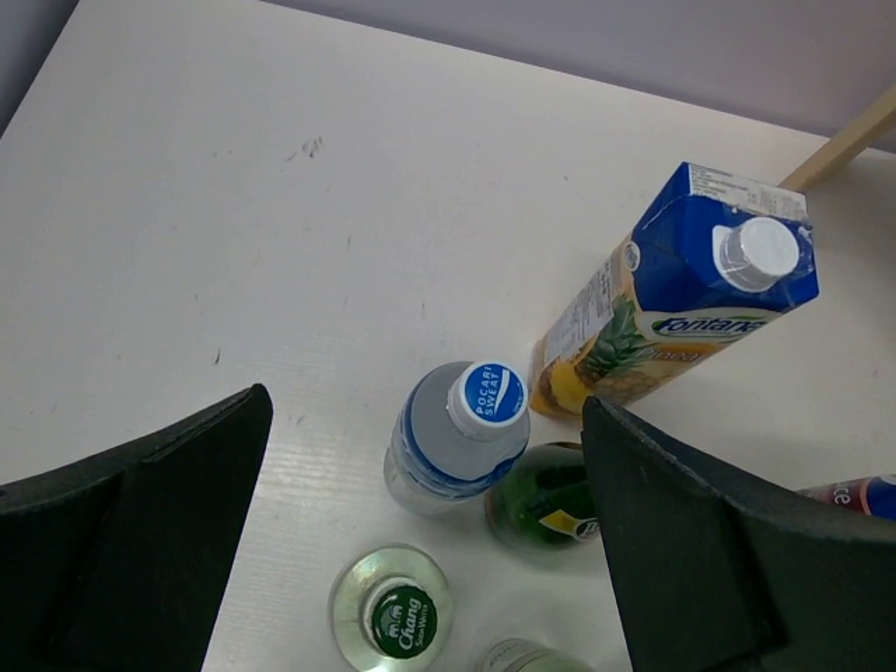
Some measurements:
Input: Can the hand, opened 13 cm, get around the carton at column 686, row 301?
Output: yep
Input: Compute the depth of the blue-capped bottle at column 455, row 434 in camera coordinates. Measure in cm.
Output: 24.1 cm
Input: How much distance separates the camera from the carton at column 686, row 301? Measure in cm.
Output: 25.8 cm
